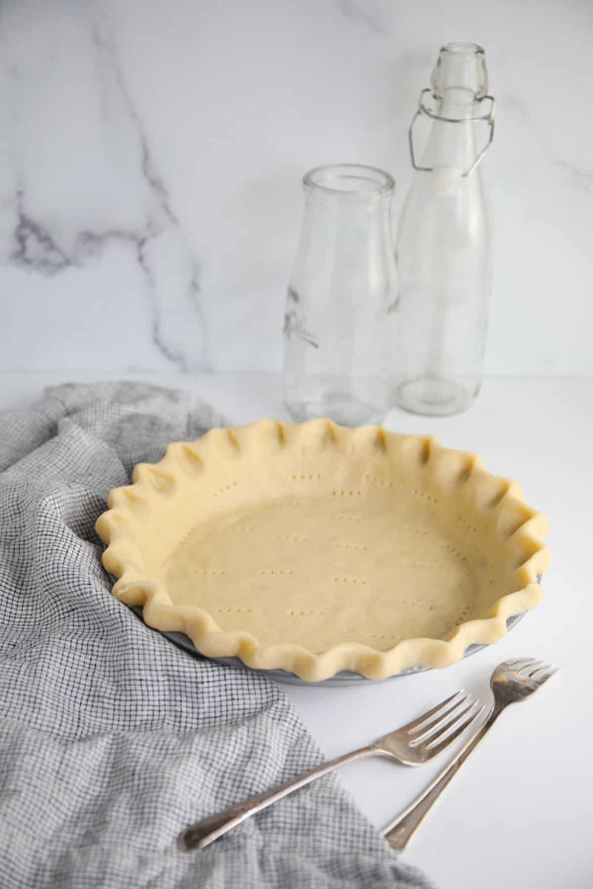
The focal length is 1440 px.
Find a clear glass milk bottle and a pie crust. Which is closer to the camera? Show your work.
Clear glass milk bottle: at (447, 241), depth ≈ 97.0 cm
Pie crust: at (323, 547), depth ≈ 85.0 cm
Depths: 85.0 < 97.0
Closer: pie crust
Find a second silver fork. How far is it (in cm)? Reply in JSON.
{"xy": [389, 747], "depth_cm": 71.7}
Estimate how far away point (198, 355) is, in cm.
108.2
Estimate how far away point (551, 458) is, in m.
0.98
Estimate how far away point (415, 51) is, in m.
0.97
